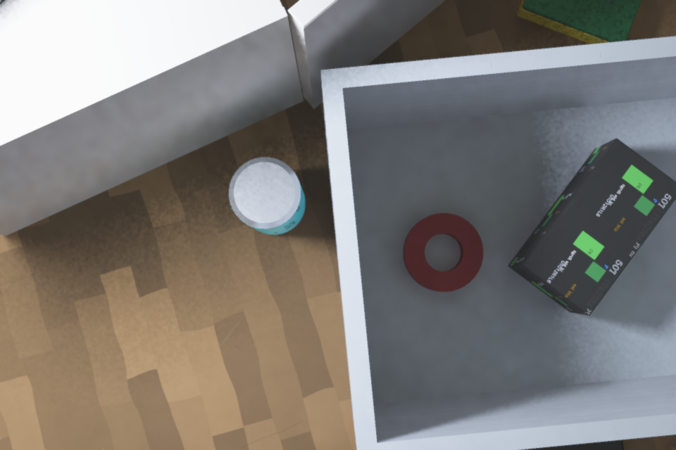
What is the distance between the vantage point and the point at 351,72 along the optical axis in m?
0.75

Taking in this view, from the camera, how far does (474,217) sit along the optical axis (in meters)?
0.96

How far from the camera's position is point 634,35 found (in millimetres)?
969

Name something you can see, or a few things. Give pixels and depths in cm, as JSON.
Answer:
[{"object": "can", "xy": [267, 195], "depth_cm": 82.8}]

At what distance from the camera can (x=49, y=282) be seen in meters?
0.96

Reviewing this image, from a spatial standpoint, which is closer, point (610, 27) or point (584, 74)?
point (584, 74)

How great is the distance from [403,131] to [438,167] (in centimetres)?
4.3

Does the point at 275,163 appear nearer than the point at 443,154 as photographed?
Yes

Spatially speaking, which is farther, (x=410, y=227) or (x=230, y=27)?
(x=410, y=227)

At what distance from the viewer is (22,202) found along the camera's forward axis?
84.4cm

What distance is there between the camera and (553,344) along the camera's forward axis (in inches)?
37.59

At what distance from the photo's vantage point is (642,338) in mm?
955

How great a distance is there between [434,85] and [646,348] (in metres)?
0.33

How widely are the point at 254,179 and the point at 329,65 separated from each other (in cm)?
10.0

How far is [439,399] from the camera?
94.2 centimetres

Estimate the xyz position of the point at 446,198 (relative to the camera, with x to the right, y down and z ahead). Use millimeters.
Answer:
(92, -22, 960)

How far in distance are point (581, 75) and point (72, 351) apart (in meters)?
0.48

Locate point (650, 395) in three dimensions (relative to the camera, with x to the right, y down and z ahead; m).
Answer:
(0.231, 0.126, 0.838)
